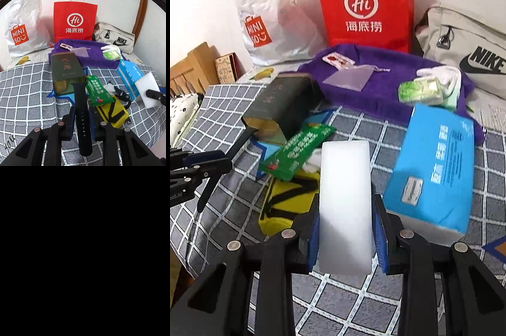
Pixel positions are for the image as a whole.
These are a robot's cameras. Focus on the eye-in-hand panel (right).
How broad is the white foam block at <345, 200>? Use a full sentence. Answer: The estimated width of the white foam block at <345, 200> is 2.8 centimetres.
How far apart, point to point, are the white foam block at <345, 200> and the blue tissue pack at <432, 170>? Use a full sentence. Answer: The distance from the white foam block at <345, 200> to the blue tissue pack at <432, 170> is 10.7 centimetres.
